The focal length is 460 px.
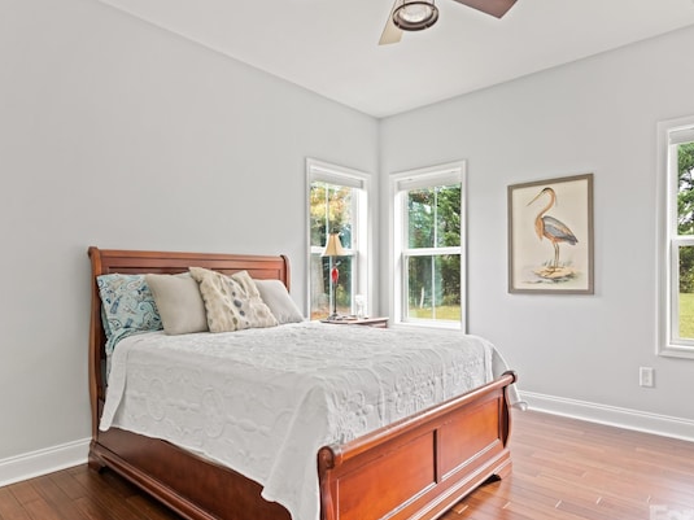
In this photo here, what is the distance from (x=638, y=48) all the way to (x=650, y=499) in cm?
307

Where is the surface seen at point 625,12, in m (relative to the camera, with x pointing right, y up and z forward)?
(1.84, 1.63, 2.96)

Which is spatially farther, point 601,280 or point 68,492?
point 601,280

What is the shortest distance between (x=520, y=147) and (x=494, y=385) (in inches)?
94.3

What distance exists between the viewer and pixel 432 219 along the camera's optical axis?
480cm

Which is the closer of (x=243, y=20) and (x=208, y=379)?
(x=208, y=379)

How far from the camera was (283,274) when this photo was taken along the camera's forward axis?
13.3ft

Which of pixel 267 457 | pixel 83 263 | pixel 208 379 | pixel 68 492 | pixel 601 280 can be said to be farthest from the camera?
pixel 601 280

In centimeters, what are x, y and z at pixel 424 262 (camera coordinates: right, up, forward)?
(84, -3, 486)

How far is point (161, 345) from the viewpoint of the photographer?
238 cm

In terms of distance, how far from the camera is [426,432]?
2.02m

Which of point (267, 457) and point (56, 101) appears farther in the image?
point (56, 101)

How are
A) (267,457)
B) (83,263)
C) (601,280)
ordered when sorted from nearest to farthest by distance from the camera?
(267,457), (83,263), (601,280)

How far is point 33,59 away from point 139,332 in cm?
172

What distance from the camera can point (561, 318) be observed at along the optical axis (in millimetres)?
3731

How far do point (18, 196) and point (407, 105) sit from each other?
11.4ft

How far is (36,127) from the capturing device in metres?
2.79

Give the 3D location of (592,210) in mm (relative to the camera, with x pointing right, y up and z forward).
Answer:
(1951, 391, 3555)

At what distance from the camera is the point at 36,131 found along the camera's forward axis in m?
2.79

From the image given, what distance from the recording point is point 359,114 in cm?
496

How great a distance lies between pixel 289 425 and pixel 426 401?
74 cm

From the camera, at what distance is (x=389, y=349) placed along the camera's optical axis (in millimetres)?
2200

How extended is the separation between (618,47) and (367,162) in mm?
2503
